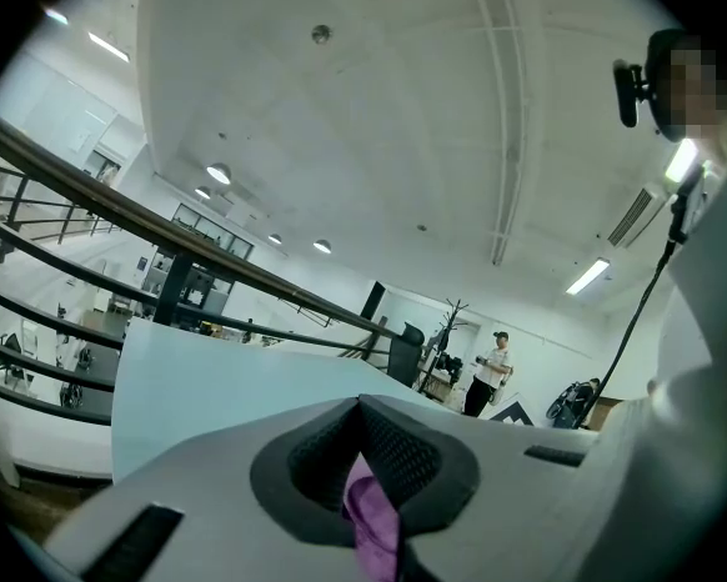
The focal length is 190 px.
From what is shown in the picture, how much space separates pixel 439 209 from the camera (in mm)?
3497

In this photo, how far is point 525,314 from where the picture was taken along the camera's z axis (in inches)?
141.88

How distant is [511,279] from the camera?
3855 millimetres

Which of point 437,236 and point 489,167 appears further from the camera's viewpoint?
point 437,236

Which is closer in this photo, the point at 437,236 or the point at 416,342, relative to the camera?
the point at 416,342

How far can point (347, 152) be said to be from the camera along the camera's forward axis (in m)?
3.001

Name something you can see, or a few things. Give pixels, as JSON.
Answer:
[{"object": "purple strip", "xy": [374, 531]}]

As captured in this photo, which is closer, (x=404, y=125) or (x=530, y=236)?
(x=404, y=125)

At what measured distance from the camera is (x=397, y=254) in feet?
16.629

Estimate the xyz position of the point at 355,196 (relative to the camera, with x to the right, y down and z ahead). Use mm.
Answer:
(-184, -2172, 4093)

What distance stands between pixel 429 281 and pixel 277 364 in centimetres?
455.1

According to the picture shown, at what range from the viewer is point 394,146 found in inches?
102.42

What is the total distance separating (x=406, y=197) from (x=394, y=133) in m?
1.372

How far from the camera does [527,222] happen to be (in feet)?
8.632

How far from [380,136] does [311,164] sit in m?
1.703

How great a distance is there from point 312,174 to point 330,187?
0.506 meters

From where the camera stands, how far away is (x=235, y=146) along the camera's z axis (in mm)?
3188

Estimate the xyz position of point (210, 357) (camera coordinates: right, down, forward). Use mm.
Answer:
(-402, 172, 397)
